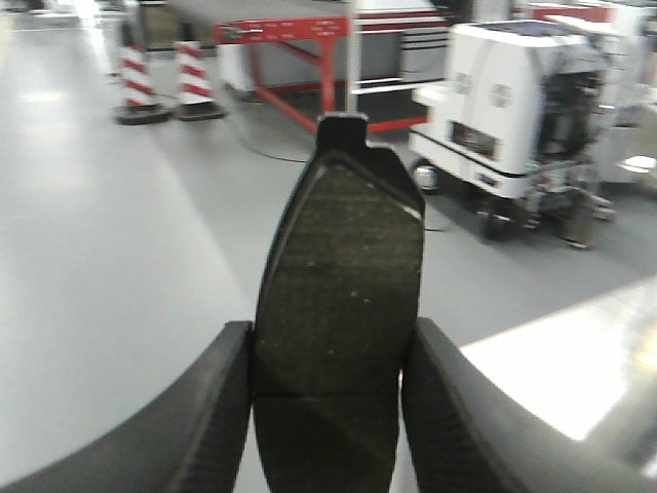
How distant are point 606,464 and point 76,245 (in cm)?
237.4

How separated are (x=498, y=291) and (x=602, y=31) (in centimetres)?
111.1

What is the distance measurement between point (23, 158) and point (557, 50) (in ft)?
9.486

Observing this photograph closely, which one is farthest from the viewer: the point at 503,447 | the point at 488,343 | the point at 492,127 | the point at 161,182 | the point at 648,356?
the point at 161,182

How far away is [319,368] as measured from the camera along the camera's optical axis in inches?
4.97

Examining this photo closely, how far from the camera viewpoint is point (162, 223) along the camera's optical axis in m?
2.345

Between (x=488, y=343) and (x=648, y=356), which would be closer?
(x=488, y=343)

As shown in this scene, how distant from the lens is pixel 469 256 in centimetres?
205.0

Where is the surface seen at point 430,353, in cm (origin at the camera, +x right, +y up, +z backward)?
(2.0, -2.4, -10.0)

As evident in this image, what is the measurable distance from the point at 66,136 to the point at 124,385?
95.92 inches

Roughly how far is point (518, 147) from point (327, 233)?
2013 mm

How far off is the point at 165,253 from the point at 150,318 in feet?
1.429

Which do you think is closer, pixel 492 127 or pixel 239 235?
pixel 492 127

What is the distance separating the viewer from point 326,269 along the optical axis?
0.121 metres

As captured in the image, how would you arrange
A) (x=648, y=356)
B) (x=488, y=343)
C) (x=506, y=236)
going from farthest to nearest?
(x=506, y=236) > (x=648, y=356) > (x=488, y=343)

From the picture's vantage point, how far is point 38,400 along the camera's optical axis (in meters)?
1.438

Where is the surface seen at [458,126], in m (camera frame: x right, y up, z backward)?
(0.567, 0.451, -2.210)

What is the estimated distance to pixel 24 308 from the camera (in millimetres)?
1791

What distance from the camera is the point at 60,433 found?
1.341 meters

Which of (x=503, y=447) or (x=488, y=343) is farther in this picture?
(x=488, y=343)

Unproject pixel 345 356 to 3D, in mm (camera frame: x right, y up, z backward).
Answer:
(4, -32, -126)

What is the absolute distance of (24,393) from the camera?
1456 millimetres

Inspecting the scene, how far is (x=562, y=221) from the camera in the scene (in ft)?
7.383
